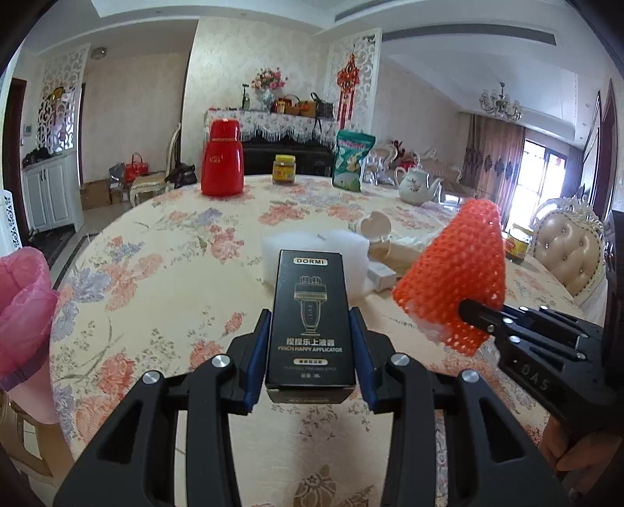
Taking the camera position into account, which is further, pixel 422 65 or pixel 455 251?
pixel 422 65

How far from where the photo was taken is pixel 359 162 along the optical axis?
2.856 feet

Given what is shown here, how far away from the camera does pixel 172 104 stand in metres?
2.722

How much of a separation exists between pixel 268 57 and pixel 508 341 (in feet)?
10.612

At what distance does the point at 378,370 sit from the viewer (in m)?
0.072

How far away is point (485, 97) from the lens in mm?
2417

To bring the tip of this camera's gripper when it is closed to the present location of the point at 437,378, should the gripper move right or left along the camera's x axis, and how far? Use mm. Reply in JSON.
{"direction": "right", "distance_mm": 44}

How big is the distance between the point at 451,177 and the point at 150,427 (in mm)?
6011

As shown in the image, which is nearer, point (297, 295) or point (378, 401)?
point (378, 401)

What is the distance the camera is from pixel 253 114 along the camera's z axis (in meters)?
2.154

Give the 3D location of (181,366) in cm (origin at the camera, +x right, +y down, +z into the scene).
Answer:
(-11.8, 10.0, 18.0)

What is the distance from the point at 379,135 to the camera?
3467mm

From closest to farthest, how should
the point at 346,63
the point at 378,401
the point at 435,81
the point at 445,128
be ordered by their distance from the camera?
the point at 378,401 < the point at 346,63 < the point at 435,81 < the point at 445,128

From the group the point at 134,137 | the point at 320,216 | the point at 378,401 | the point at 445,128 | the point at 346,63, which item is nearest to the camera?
the point at 378,401

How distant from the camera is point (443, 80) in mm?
3032

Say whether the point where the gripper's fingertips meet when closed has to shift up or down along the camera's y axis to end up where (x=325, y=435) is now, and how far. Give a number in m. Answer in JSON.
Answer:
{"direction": "down", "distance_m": 0.101}

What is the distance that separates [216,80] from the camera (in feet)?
6.561

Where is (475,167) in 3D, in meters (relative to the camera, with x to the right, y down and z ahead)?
(3.919, -2.119, 4.482)

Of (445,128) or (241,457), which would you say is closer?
(241,457)

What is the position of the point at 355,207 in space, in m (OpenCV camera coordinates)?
(0.136, -0.151, 0.720)

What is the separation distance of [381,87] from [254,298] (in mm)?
4136

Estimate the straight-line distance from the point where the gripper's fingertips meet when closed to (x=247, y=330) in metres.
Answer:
0.133

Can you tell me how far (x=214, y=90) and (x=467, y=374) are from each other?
2.969m

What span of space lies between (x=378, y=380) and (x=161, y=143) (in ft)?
13.652

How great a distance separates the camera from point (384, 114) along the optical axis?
333.9 cm

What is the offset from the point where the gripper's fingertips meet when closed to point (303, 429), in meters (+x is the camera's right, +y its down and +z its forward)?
(-0.005, 0.097, 0.018)

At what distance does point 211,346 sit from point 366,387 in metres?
0.186
